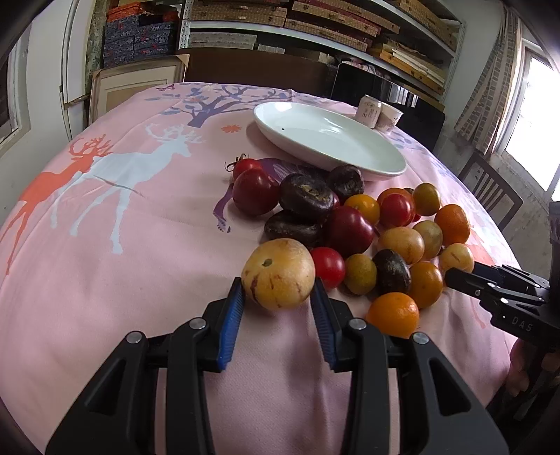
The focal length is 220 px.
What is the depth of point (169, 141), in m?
0.245
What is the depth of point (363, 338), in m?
0.065
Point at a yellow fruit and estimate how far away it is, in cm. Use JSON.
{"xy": [279, 272], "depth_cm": 10.3}
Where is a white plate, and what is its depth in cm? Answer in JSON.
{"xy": [323, 138], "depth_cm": 34.2}
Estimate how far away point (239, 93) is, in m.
0.499
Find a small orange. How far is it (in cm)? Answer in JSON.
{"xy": [393, 312], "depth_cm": 10.6}
